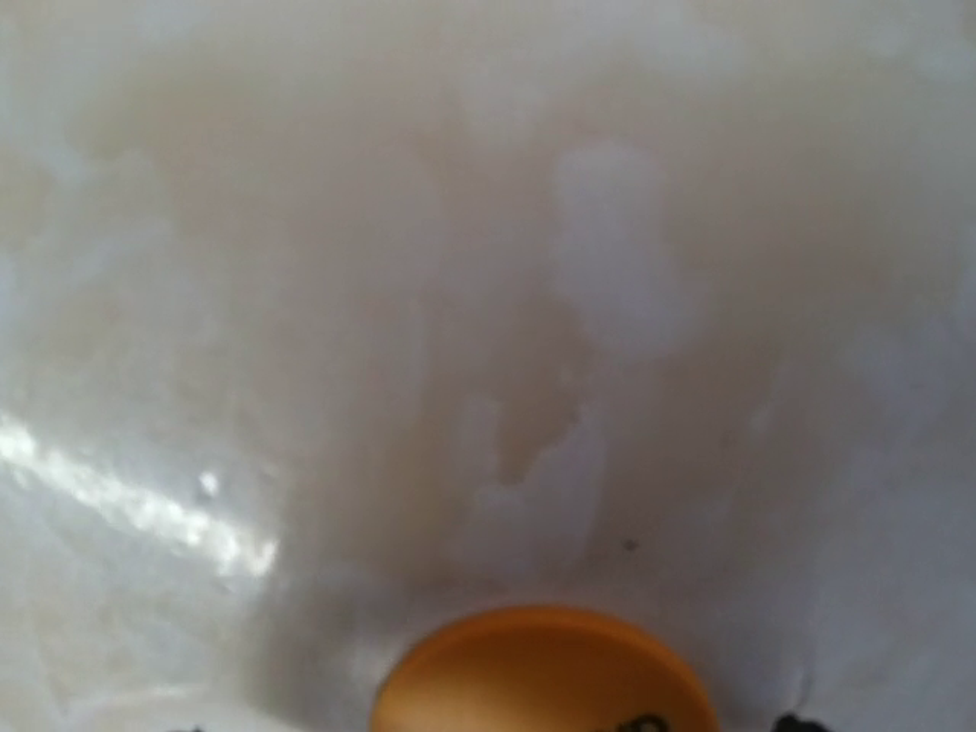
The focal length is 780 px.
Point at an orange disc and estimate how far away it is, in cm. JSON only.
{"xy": [516, 670], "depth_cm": 9.5}
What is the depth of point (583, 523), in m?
0.095
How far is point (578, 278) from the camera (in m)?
0.088
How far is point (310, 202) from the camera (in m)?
0.089
